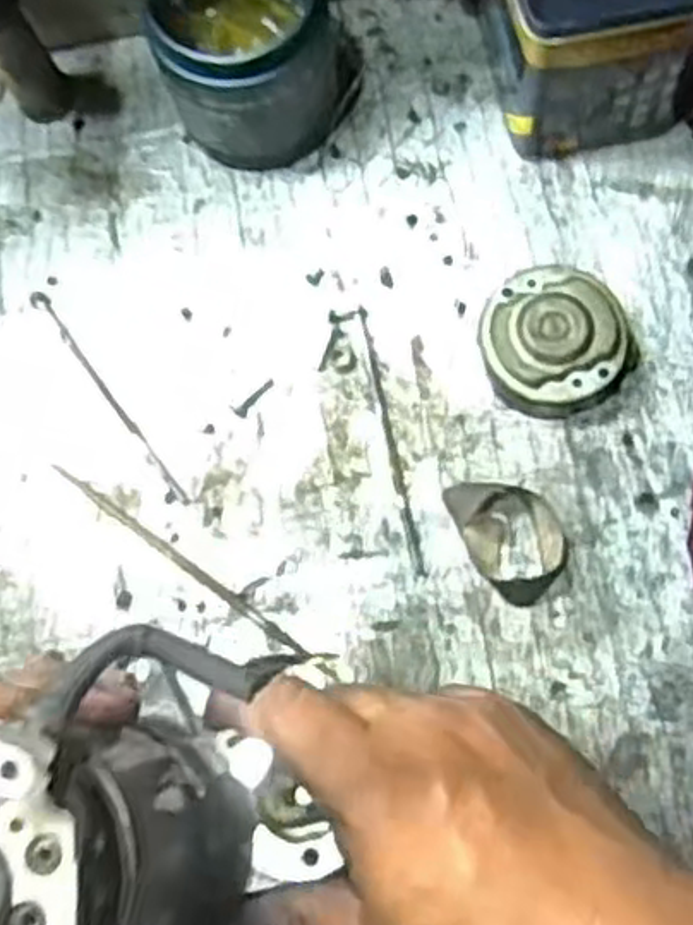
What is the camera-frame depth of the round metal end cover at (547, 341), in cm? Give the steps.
Opposite edges: (476, 341), (636, 341)
Physical size parallel to the image plane ≈ 8.1 cm
Size in the image = 636 - 476 = 160 px
Focal length ≈ 1090 px
Distance from the camera = focal length * physical size / size in the image = 1090 * 8.1 / 160 = 55.2 cm
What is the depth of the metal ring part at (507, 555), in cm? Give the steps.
Opposite edges: (477, 482), (534, 604)
Physical size parallel to the image plane ≈ 6.5 cm
Size in the image = sqrt((534 - 477)^2 + (604 - 482)^2) = 135 px
Distance from the camera = focal length * physical size / size in the image = 1090 * 6.5 / 135 = 52.5 cm
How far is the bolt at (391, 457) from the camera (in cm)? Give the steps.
Opposite edges: (359, 308), (420, 575)
Physical size parallel to the image plane ≈ 13.9 cm
Size in the image = sqrt((420 - 359)^2 + (575 - 308)^2) = 274 px
Distance from the camera = focal length * physical size / size in the image = 1090 * 13.9 / 274 = 55.3 cm
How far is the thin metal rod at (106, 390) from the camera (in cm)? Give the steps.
Opposite edges: (33, 291), (189, 504)
Physical size parallel to the image plane ≈ 13.7 cm
Size in the image = sqrt((189 - 33)^2 + (504 - 291)^2) = 264 px
Distance from the camera = focal length * physical size / size in the image = 1090 * 13.7 / 264 = 56.6 cm
